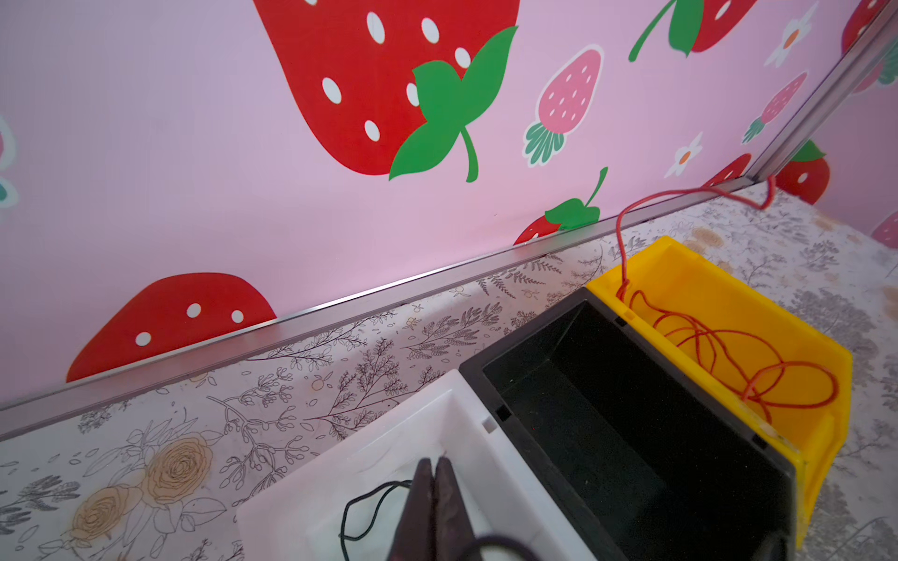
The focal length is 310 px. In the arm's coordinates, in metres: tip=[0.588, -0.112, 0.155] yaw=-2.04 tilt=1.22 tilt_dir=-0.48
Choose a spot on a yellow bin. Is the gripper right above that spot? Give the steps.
Yellow bin: pixel (684, 285)
Spot straight below the gripper: (422, 543)
Gap right in the picture ≈ 0.231 m
Gap up in the picture ≈ 0.170 m
Picture right, in the arm's axes = (cos(yaw), sin(yaw)) = (cos(-2.04), sin(-2.04)) = (-0.452, -0.892)
Picture up, in the arm's axes = (-sin(yaw), cos(yaw)) = (0.892, -0.452)
Move = gap right × picture right + gap up × picture up = 0.231 × (-0.452, -0.892) + 0.170 × (0.892, -0.452) = (0.047, -0.283) m
Target = tip + move = (0.588, -0.112) + (0.047, -0.283) = (0.635, -0.395) m
Distance to move = √(0.047² + (-0.283)²) = 0.287 m
Lined up (within 0.02 m)? 0.287 ≥ 0.02, so no
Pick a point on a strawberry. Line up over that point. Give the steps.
Strawberry: pixel (353, 51)
Spot straight below the gripper: (422, 543)
Gap right in the picture ≈ -0.052 m
Gap up in the picture ≈ 0.211 m
Picture right, in the arm's axes = (cos(yaw), sin(yaw)) = (cos(-2.04), sin(-2.04)) = (-0.452, -0.892)
Picture up, in the arm's axes = (-sin(yaw), cos(yaw)) = (0.892, -0.452)
Move = gap right × picture right + gap up × picture up = -0.052 × (-0.452, -0.892) + 0.211 × (0.892, -0.452) = (0.212, -0.049) m
Target = tip + move = (0.588, -0.112) + (0.212, -0.049) = (0.800, -0.161) m
Distance to move = √(0.212² + (-0.049)²) = 0.218 m
Already lined up (within 0.02 m)? 0.218 ≥ 0.02, so no
